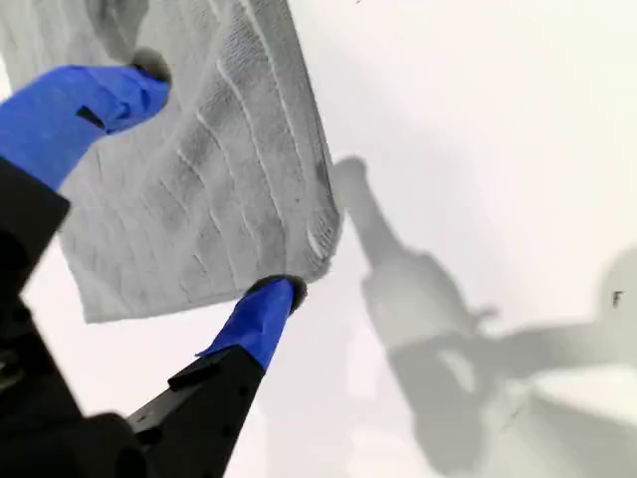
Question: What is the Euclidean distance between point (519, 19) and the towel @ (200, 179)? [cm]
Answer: Best guess: 15 centimetres.

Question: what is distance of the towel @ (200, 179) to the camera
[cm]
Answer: Approximately 22 centimetres.

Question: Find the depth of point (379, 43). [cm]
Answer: The camera is 17 centimetres from point (379, 43).

